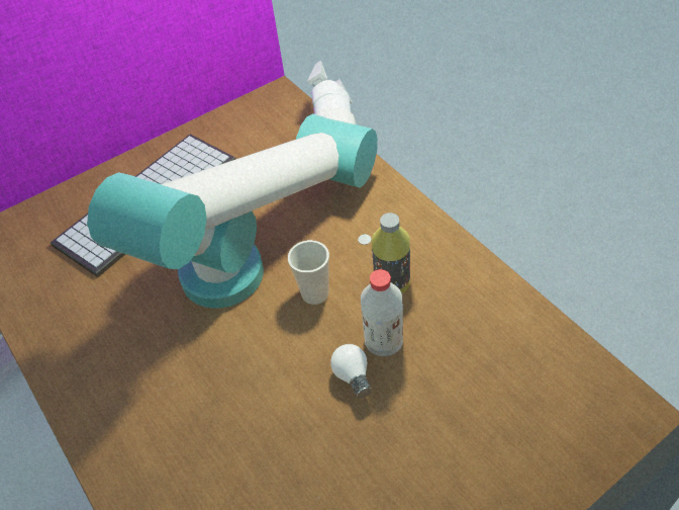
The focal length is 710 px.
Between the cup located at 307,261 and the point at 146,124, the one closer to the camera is the cup located at 307,261.
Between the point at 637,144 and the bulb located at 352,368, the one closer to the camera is the bulb located at 352,368.
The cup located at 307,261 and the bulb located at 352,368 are 21.6 centimetres apart.
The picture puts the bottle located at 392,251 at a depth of 112.4 centimetres.
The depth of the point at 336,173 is 126.7 centimetres.
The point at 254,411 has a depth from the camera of 109.6 centimetres.
